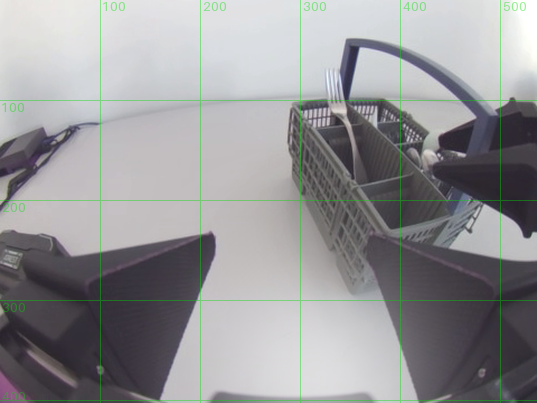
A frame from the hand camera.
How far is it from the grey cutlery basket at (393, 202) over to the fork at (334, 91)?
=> 16.1 cm
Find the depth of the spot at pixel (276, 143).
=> 44.9 cm
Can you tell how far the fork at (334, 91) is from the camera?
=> 29.2 cm
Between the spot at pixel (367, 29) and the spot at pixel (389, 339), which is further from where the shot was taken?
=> the spot at pixel (367, 29)
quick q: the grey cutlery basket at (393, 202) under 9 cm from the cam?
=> no
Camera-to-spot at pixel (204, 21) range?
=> 44.6 cm
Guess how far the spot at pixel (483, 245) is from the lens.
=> 26.8 cm
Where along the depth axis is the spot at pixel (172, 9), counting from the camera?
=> 41.0 cm
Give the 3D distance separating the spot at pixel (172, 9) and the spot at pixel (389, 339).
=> 68.1 cm
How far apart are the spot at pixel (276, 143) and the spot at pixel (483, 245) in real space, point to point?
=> 38.9 cm
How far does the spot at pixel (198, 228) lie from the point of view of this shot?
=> 31.7 cm
